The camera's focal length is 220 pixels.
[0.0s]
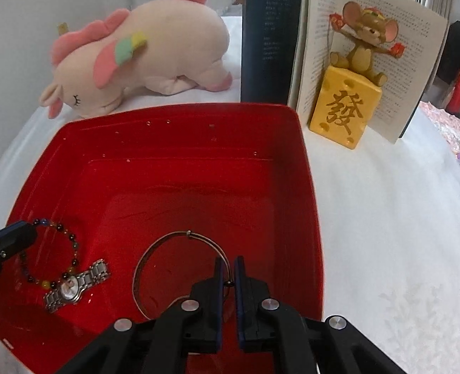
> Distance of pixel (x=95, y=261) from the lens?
15.6 centimeters.
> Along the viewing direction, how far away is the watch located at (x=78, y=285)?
14.3 centimeters.
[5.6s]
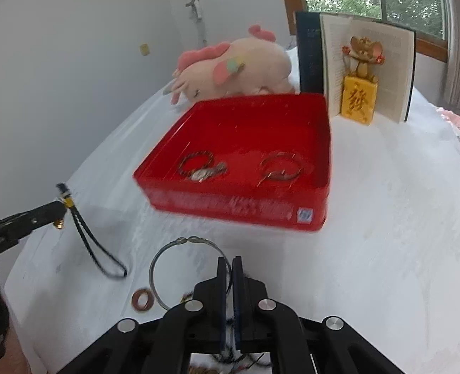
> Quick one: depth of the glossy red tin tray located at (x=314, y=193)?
19.0 centimeters.
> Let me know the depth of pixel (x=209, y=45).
162.5 centimeters.
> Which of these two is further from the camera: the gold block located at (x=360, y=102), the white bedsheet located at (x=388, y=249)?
The gold block.
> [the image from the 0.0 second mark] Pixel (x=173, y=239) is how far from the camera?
17.7 centimeters.
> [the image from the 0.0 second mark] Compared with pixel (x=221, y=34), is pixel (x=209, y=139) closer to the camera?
Yes.
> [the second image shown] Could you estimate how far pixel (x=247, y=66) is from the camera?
43.6 centimeters.
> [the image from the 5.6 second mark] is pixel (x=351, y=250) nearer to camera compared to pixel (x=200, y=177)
Yes.
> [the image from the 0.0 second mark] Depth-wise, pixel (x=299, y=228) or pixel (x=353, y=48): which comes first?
Pixel (x=299, y=228).
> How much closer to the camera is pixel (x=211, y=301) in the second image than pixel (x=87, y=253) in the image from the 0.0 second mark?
8.9 centimeters.
